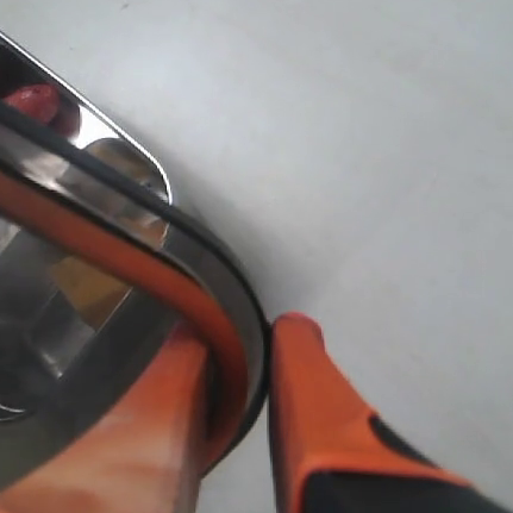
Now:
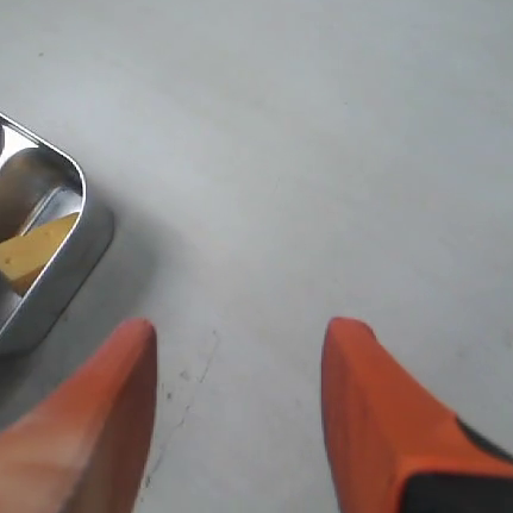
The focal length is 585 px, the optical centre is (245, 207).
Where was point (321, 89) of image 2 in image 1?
[509, 38]
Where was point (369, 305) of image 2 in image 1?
out of view
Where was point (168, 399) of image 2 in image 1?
hidden
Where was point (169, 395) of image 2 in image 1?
hidden
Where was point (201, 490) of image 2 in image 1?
out of view
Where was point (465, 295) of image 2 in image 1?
out of view
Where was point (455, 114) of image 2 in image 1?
out of view
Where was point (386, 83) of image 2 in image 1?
out of view
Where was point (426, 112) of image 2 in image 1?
out of view
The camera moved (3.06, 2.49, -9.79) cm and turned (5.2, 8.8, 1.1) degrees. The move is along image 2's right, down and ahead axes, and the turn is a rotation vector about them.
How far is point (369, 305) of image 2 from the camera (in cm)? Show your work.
Match in image 1: out of view, so can't triangulate
Estimated depth: about 36.4 cm
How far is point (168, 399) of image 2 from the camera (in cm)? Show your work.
Match in image 1: hidden, so can't triangulate
Estimated depth: about 37.1 cm
